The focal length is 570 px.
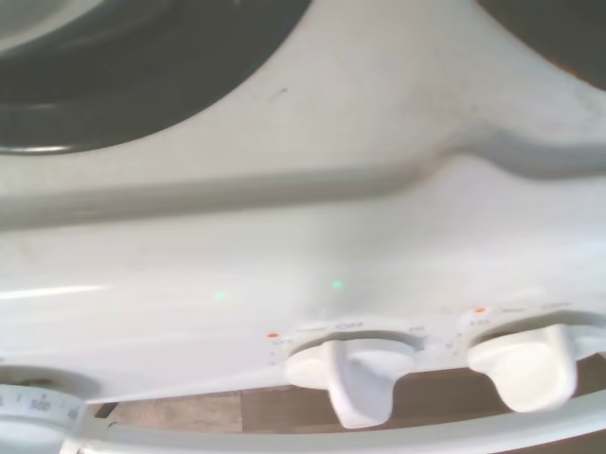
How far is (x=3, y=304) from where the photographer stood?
0.16 m

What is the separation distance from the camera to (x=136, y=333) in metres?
0.18

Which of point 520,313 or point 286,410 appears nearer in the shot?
point 520,313

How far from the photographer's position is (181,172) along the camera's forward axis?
16.9 cm

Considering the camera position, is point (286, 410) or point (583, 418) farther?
point (286, 410)

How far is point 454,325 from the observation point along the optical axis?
0.659 ft

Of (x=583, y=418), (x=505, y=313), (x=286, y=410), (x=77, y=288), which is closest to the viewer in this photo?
(x=77, y=288)

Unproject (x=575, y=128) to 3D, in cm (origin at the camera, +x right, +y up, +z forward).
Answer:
(8.0, 3.1, 17.4)

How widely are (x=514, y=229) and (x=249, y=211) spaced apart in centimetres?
7.5

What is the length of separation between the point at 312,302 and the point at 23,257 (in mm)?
82

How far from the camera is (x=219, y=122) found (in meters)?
0.17

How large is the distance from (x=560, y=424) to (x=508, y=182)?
0.20 meters

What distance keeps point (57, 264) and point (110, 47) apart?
0.06 meters

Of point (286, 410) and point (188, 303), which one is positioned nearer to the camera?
point (188, 303)

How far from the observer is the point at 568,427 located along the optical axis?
304 millimetres

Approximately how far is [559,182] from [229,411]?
1.01m

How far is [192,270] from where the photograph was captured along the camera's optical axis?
158mm

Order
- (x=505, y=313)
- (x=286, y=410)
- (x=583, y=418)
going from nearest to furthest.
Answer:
(x=505, y=313)
(x=583, y=418)
(x=286, y=410)

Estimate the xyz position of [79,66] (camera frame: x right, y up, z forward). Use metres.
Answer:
(-0.067, 0.047, 0.166)

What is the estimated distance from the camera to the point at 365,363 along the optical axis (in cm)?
20.0

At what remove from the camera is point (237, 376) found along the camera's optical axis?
0.776 feet

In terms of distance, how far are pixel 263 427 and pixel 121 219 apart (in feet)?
3.25

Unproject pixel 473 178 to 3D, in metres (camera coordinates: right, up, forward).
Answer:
(0.046, 0.015, 0.160)
